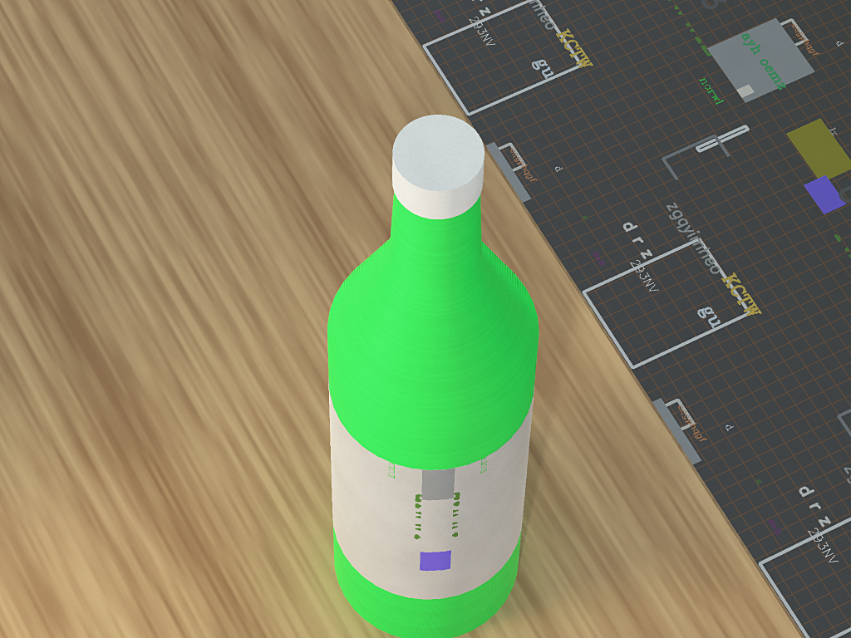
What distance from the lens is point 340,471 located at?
115.0cm

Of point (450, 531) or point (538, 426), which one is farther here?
point (538, 426)

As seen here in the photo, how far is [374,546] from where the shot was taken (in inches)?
46.14

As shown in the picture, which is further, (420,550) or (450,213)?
(420,550)

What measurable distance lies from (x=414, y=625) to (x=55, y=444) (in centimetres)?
17.5

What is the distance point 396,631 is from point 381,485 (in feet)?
0.406

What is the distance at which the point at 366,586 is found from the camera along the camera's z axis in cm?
121.0

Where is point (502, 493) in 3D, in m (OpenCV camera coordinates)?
(0.029, 0.065, 1.144)

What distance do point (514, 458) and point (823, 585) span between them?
1.021 metres

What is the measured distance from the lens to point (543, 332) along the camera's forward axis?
1.307m

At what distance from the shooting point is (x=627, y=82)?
2.324 m

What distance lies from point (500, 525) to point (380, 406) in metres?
0.115

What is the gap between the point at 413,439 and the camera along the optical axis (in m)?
1.084

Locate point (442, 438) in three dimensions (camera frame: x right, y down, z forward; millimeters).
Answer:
(6, 42, 1083)

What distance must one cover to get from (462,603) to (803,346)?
103.7 centimetres

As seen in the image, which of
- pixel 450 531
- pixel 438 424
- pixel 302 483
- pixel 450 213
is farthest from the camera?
pixel 302 483

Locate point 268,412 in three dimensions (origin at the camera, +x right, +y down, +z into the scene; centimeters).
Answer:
(-6.6, 3.9, 128.6)

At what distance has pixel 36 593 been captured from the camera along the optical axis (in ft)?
4.074

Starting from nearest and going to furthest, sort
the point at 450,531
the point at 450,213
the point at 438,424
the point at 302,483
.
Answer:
the point at 450,213 → the point at 438,424 → the point at 450,531 → the point at 302,483

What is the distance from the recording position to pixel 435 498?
1123 mm

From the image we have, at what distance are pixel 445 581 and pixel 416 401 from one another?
13.9 cm

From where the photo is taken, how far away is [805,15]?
7.738 ft

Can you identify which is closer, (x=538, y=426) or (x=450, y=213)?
(x=450, y=213)
